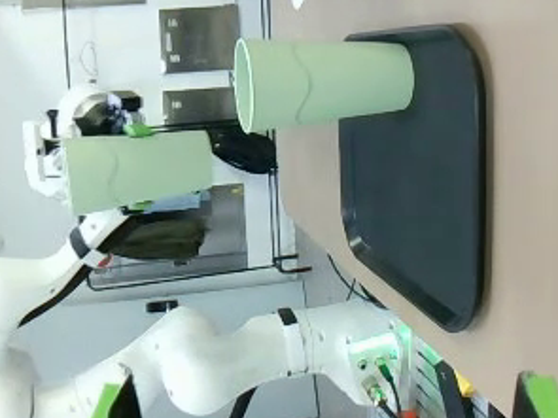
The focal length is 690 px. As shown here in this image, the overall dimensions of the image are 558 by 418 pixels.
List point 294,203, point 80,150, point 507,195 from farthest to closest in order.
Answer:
point 294,203 > point 80,150 > point 507,195

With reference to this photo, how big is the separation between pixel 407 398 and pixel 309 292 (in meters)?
3.50

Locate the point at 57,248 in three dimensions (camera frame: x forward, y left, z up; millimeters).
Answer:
(4306, 1440, -257)

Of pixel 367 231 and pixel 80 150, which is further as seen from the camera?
pixel 367 231

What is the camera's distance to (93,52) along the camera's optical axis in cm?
411.7

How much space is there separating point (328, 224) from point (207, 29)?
3548 mm

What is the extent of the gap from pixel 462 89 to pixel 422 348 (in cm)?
59.4

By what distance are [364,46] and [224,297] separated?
4064 millimetres

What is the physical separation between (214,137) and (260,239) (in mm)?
822

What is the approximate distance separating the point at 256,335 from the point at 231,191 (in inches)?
137.63

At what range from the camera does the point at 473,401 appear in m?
0.87

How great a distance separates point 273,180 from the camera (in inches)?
180.91

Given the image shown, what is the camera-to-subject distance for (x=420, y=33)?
0.57 metres

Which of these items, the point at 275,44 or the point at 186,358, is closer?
the point at 275,44

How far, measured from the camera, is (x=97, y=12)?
4069 millimetres

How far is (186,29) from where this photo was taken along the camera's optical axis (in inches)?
166.69

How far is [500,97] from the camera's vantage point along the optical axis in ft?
1.60

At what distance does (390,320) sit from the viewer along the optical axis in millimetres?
1094

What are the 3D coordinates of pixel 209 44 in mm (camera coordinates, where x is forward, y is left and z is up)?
(4289, 452, 1049)

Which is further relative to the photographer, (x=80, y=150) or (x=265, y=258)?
(x=265, y=258)

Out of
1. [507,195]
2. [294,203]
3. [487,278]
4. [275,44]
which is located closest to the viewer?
[507,195]

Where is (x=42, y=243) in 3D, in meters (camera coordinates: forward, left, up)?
(4.275, 1.535, -0.219)

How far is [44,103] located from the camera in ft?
13.47
